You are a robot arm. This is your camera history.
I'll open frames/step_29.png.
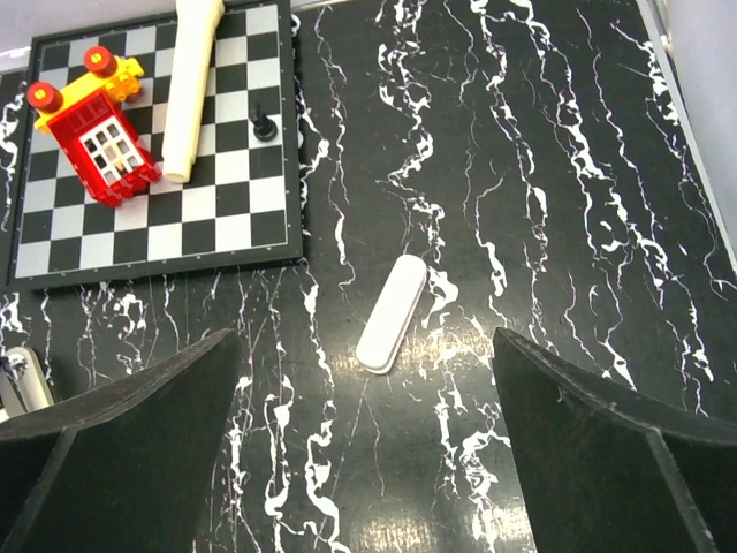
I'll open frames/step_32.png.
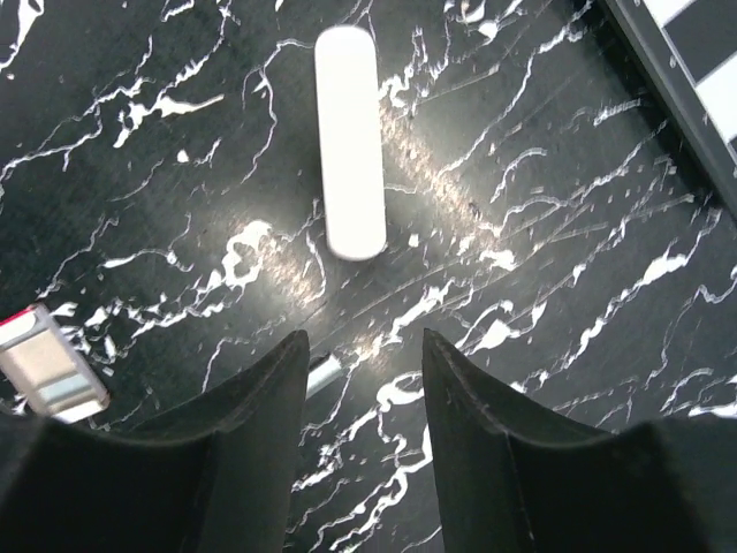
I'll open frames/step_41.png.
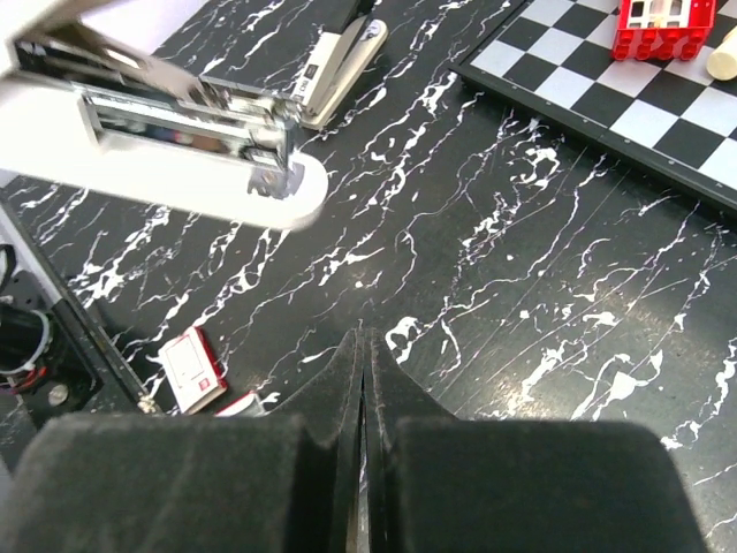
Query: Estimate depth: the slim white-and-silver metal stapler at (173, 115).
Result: 11.0 centimeters
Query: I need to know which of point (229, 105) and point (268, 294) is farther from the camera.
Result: point (268, 294)
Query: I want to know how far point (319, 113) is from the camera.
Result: 46.8 centimeters
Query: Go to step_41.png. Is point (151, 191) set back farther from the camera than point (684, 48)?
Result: no
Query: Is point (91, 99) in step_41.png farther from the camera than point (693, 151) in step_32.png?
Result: no
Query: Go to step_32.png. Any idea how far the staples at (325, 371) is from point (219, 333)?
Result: 6.9 centimeters
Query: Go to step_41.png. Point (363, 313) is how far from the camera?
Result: 37.7 centimeters
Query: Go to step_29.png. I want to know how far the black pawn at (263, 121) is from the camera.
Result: 44.6 centimeters
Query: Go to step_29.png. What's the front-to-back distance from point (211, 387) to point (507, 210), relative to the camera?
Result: 31.4 centimeters
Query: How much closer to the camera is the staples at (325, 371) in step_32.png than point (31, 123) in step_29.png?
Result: 22.2 centimeters
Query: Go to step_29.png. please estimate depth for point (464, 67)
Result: 48.1 centimeters
